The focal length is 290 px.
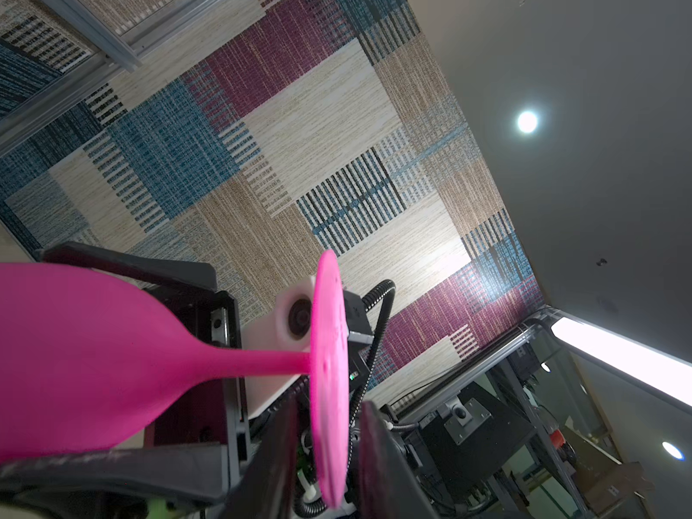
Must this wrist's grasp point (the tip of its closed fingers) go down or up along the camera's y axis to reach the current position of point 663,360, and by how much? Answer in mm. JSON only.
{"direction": "down", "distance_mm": 122}

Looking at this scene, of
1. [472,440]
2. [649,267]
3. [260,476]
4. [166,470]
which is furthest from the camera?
[649,267]

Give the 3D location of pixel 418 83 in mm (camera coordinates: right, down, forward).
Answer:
(161, -373, 656)

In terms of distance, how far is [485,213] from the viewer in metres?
0.74

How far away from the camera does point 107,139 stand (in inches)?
22.73

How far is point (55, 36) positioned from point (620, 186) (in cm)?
220.7

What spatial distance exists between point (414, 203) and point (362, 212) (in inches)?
5.11

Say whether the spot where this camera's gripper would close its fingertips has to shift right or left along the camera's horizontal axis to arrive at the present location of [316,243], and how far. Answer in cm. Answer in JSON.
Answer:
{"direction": "left", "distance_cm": 6.6}

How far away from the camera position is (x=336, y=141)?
652 mm

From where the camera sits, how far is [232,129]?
2.014ft

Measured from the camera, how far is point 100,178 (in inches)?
23.18

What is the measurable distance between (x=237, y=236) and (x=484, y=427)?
2.431 feet

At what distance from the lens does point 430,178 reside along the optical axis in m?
0.70

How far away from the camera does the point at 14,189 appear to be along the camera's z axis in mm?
564

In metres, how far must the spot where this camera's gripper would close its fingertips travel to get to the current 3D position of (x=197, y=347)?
0.05

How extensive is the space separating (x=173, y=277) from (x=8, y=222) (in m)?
0.75

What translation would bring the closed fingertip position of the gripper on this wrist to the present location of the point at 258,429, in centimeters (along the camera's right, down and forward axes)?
(-5.9, 7.0, 12.2)

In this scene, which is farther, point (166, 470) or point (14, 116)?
point (14, 116)

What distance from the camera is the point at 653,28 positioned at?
3.697ft

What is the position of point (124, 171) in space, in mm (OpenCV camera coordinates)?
(-479, -179, 594)

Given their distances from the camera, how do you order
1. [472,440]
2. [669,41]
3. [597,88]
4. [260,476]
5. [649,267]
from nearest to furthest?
[260,476], [472,440], [669,41], [597,88], [649,267]

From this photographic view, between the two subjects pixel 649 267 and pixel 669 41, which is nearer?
pixel 669 41

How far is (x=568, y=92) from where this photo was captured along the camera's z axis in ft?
4.97

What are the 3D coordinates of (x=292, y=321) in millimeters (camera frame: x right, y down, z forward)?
(-30, 31, 160)

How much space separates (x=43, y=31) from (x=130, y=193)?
27.6 cm

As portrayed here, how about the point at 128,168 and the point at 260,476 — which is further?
the point at 128,168

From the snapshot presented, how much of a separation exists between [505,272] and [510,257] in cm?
3.8
